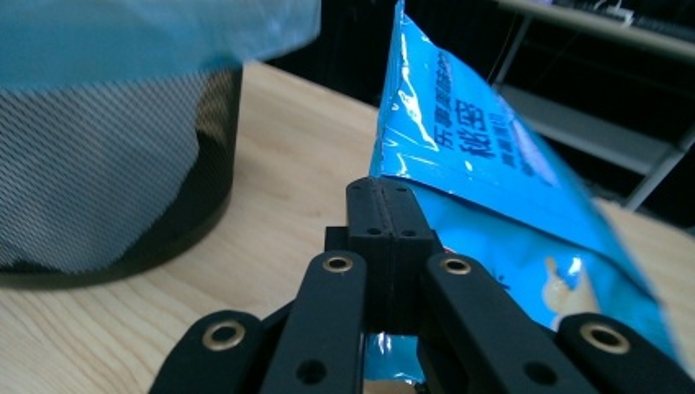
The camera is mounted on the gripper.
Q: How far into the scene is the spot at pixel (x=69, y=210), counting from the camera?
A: 18.5 cm
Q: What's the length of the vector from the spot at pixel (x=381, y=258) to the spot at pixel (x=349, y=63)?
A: 173.8 cm
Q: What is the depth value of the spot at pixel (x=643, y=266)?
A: 33.0 cm
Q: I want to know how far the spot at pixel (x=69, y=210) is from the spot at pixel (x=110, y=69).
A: 10.2 cm
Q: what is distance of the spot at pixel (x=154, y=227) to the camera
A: 23.4 cm
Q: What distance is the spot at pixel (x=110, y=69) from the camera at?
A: 12.3 cm
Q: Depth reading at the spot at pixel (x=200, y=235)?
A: 25.3 cm
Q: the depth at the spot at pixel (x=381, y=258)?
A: 8.3 cm
